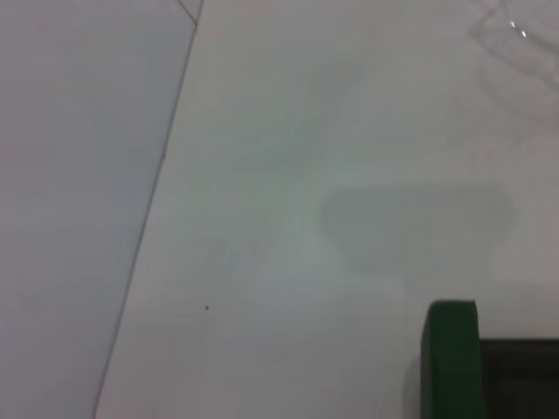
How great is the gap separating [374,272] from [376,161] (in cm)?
7.2

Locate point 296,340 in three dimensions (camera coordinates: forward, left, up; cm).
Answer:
(28.9, -1.2, -7.0)

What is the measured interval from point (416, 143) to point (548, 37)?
0.311 ft

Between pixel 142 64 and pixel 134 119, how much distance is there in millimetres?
45

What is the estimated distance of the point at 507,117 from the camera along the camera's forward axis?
0.297 metres

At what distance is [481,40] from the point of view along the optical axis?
32.8 cm

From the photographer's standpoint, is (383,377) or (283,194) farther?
(283,194)

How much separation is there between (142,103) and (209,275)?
141 mm

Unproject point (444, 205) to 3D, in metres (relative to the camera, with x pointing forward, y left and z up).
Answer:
(0.289, -0.092, 0.004)

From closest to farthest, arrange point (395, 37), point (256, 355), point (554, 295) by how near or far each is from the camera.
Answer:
point (554, 295) → point (256, 355) → point (395, 37)

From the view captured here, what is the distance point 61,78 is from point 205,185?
0.112 meters

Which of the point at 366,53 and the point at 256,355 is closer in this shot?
the point at 256,355

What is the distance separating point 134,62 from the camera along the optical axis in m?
0.383

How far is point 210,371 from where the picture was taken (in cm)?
30.3

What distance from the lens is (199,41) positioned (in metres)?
0.451

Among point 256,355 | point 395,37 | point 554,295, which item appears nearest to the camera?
point 554,295

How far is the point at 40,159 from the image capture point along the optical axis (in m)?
0.302

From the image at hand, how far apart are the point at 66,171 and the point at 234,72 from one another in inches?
6.20

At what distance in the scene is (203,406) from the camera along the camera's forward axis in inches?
11.61

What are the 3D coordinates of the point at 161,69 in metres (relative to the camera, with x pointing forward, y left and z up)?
(0.411, 0.087, 0.110)

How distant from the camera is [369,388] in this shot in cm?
26.2

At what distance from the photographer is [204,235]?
35.1 centimetres

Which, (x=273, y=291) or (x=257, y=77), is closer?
(x=273, y=291)
